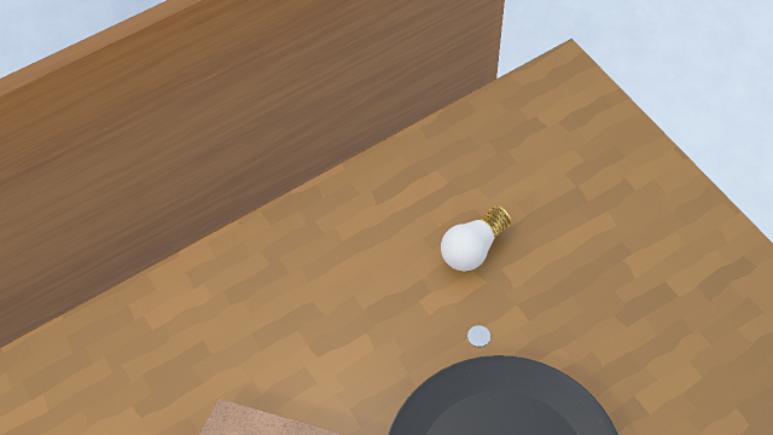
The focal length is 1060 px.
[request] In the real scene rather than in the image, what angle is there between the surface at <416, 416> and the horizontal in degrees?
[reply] 20
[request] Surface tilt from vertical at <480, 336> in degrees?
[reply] 90
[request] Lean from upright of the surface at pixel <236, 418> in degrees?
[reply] 72
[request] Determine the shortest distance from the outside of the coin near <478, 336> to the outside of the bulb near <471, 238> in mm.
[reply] 56
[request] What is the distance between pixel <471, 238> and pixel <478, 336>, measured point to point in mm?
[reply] 95
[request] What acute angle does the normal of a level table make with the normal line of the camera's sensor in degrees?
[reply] 31
